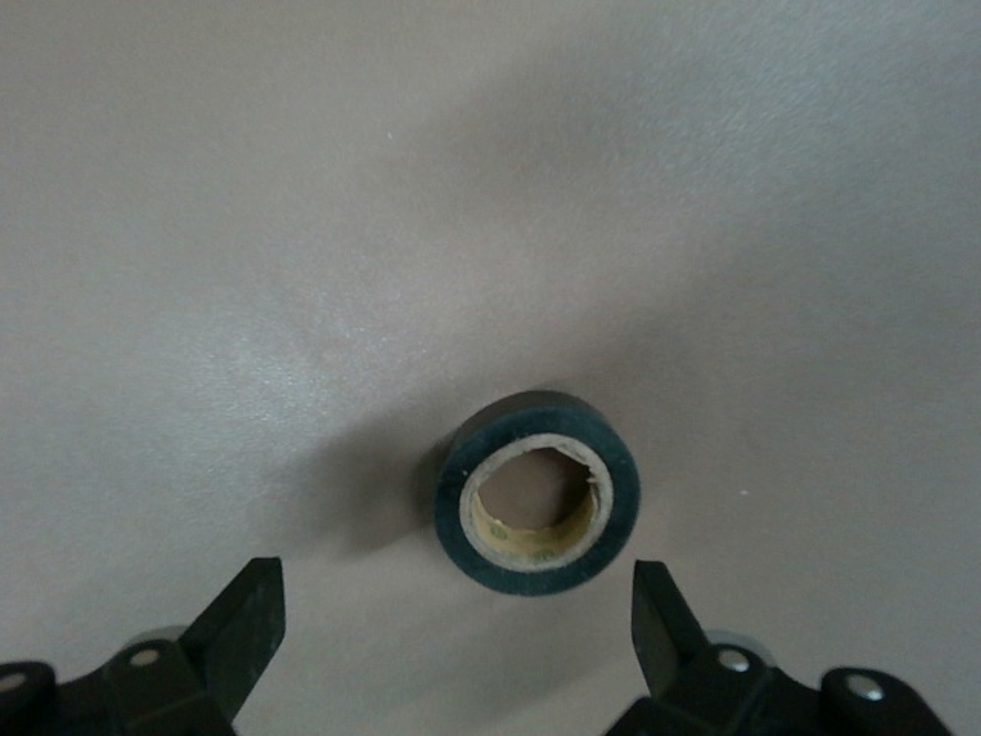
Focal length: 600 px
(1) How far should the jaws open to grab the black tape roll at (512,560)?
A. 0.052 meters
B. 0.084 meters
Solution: A. 0.052 meters
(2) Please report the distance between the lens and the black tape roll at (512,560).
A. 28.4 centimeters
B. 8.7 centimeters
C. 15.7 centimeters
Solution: C. 15.7 centimeters
